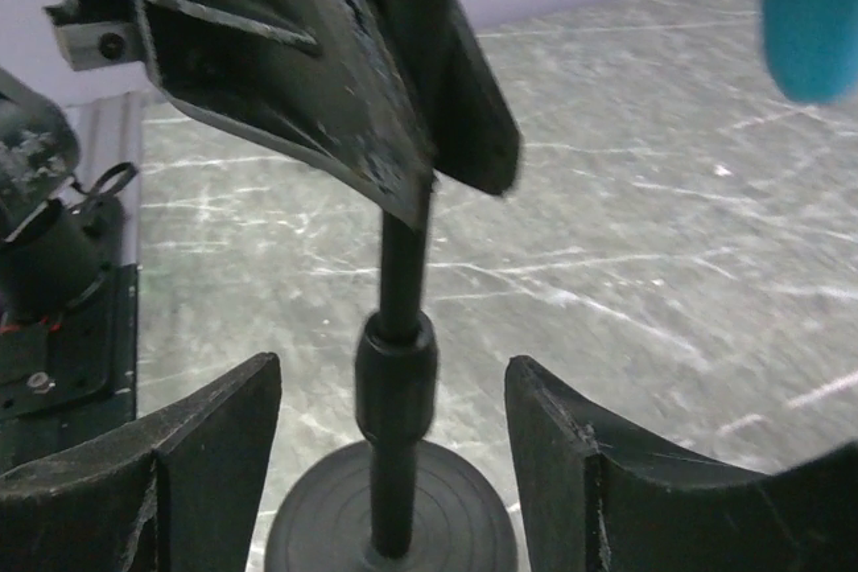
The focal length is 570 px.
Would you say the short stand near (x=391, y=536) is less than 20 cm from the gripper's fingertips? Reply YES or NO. YES
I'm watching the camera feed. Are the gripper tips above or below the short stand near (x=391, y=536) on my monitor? above
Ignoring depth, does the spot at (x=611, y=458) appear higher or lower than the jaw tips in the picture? lower
